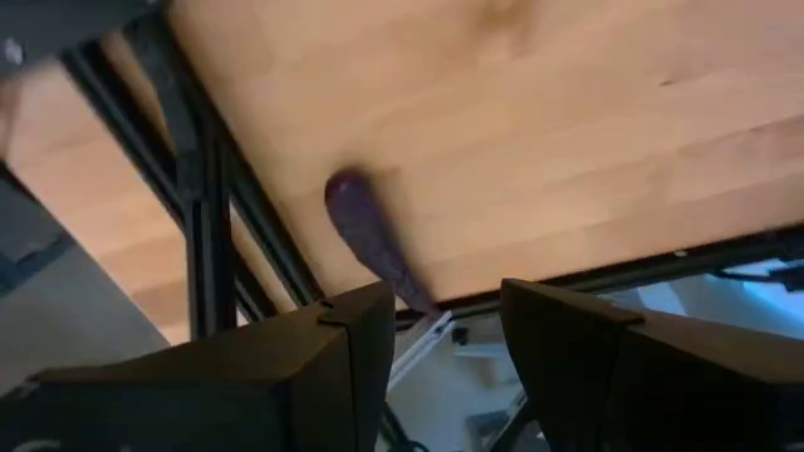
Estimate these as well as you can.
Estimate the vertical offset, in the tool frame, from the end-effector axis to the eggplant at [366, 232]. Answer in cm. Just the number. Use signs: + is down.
5.6
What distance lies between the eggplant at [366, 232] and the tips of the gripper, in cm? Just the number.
21.5
